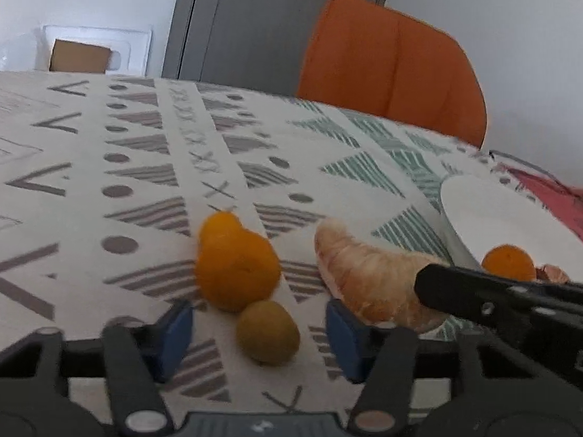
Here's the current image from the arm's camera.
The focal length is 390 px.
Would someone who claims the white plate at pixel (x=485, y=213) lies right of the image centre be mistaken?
no
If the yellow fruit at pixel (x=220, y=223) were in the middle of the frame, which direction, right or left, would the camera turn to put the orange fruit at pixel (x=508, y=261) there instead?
right
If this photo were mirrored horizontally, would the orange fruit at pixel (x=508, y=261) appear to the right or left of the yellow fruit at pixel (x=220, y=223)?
left
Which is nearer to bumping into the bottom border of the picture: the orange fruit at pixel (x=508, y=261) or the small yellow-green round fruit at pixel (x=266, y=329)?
the small yellow-green round fruit
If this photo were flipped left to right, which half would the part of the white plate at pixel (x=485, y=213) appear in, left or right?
left
